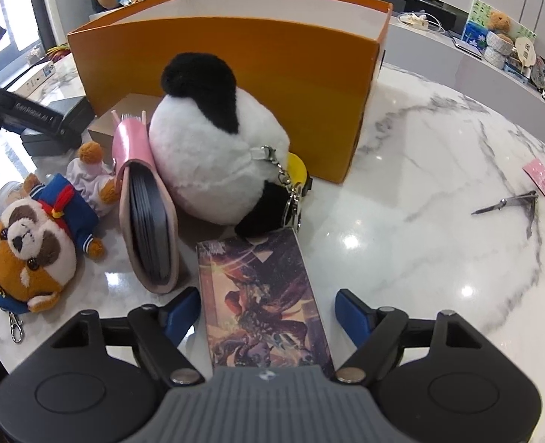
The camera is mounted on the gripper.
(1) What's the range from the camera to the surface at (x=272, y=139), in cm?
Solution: Estimated at 12.6 cm.
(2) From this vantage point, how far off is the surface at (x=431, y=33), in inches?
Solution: About 38.4 in from the camera.
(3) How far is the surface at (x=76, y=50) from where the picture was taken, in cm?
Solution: It's about 19.5 cm away.
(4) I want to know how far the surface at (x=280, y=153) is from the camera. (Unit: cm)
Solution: 13.0 cm or so.
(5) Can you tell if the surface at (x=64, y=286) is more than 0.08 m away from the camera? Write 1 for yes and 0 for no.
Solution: 1
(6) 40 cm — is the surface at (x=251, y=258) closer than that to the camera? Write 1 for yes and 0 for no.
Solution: 1
